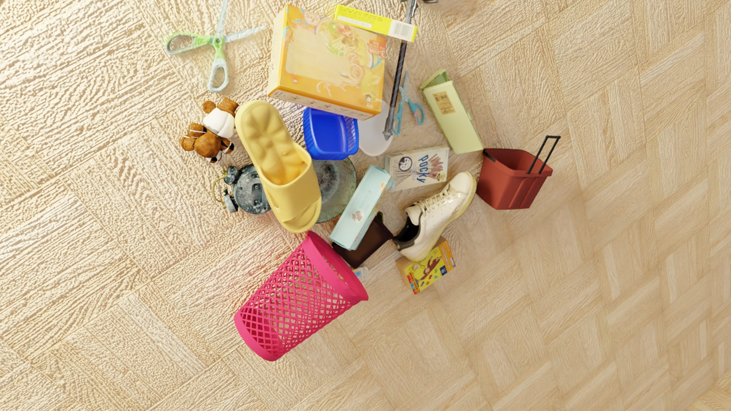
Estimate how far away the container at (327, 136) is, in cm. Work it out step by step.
Edges: (303, 132), (358, 132)
Actual span across the line of sight ≈ 10.4 cm
Span in pixels = 358 - 303 = 55 px
Focal length ≈ 520 px
Distance = focal length * actual span / span in pixels = 520 * 10.4 / 55 = 98.3 cm
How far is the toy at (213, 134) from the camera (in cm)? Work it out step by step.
Edges: (233, 101), (200, 155)
Actual span across the line of sight ≈ 11.0 cm
Span in pixels = sqrt((233 - 200)^2 + (155 - 101)^2) = 63 px
Distance = focal length * actual span / span in pixels = 520 * 11.0 / 63 = 90.8 cm
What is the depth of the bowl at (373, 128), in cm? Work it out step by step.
Edges: (384, 101), (369, 155)
Actual span across the line of sight ≈ 11.2 cm
Span in pixels = sqrt((384 - 369)^2 + (155 - 101)^2) = 56 px
Distance = focal length * actual span / span in pixels = 520 * 11.2 / 56 = 104.0 cm
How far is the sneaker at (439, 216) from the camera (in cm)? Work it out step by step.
Edges: (469, 172), (400, 253)
Actual span across the line of sight ≈ 23.9 cm
Span in pixels = sqrt((469 - 400)^2 + (253 - 172)^2) = 106 px
Distance = focal length * actual span / span in pixels = 520 * 23.9 / 106 = 117.2 cm
